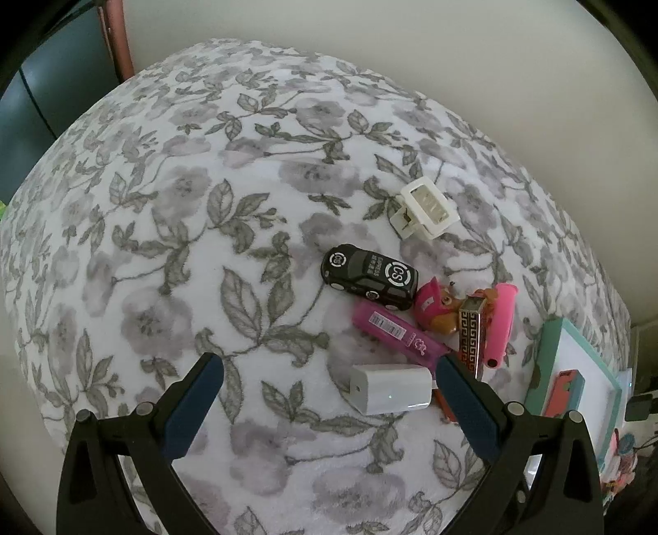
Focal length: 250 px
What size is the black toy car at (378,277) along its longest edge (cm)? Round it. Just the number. 7
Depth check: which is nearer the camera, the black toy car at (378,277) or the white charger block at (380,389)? white charger block
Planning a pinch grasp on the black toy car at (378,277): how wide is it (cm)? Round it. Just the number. 3
